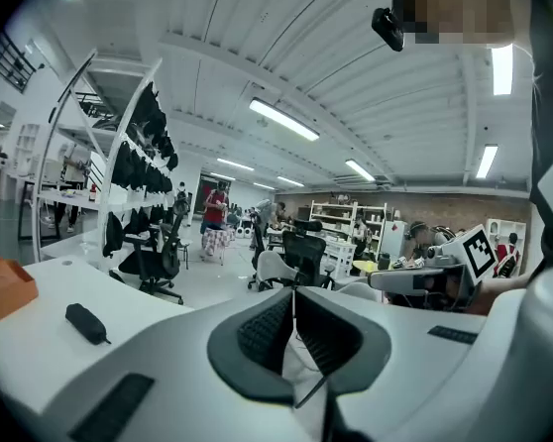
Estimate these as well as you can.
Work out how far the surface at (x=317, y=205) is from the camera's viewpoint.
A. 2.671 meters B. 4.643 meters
B
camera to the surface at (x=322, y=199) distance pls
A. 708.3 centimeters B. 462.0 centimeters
B
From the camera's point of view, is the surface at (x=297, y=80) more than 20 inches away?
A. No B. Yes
B
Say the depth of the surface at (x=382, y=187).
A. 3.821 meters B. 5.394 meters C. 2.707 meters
A
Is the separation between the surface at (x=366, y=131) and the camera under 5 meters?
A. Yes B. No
A
